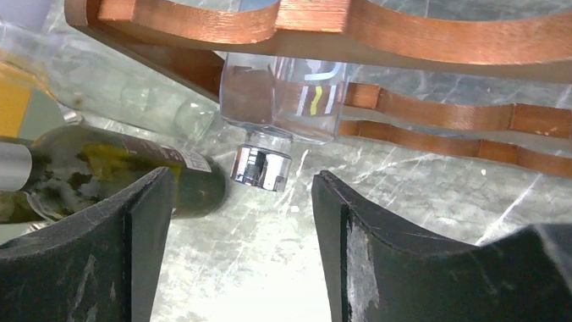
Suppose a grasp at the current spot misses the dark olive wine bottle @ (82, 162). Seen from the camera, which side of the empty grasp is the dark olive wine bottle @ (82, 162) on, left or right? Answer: left
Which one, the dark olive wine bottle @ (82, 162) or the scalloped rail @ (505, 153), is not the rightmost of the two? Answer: the dark olive wine bottle
